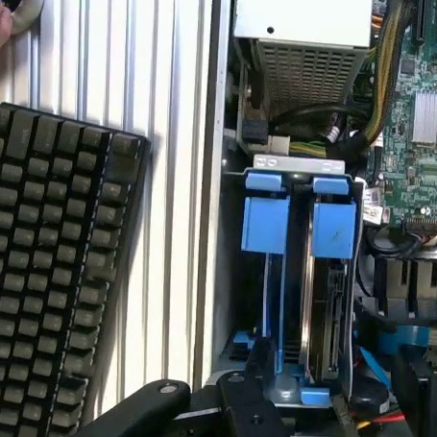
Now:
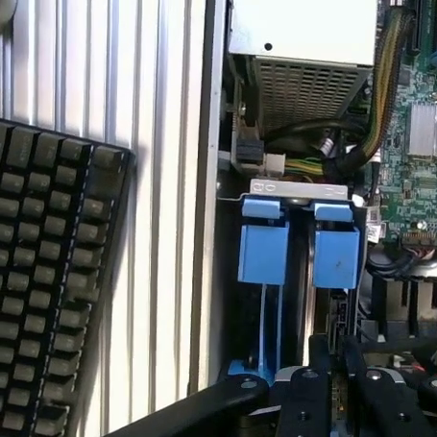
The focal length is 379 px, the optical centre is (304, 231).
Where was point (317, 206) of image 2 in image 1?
[315, 179]
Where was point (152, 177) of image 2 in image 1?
[166, 163]
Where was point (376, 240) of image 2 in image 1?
[378, 222]
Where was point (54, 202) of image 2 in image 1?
[75, 185]
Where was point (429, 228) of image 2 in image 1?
[433, 213]
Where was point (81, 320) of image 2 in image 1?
[99, 297]
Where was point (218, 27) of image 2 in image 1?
[224, 11]
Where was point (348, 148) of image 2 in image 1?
[351, 133]
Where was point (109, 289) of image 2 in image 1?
[125, 267]
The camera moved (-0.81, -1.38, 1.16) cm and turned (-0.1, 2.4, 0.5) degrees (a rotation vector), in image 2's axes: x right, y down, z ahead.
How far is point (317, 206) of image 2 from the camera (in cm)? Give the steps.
Same point in image 1: (315, 179)
Lens distortion: small
Corrected for the turn = (315, 179) rotated by (0.1, -2.4, -0.5) degrees = (299, 178)
Shift in y = 178 − 206 = -28 px
Pixels from centre = 178 − 231 = -53 px
Depth = (focal length × move down − pixels from centre × move ahead) ÷ shift = (379 × (-1.38) − (-53) × 1.16) ÷ (-28) = (-523.02 − (-61.48)) ÷ (-28) = -461.54 ÷ (-28) = 16.5 cm
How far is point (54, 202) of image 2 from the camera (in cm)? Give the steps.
Same point in image 1: (75, 185)
Lens distortion: small
Corrected for the turn = (75, 185) rotated by (0.1, -2.4, -0.5) degrees = (52, 185)
Shift in y = 185 − 202 = -17 px
Pixels from centre = 185 − 231 = -46 px
Depth = (focal length × move down − pixels from centre × move ahead) ÷ shift = (379 × (-1.38) − (-46) × 1.16) ÷ (-17) = (-523.02 − (-53.36)) ÷ (-17) = -469.66 ÷ (-17) = 27.6 cm
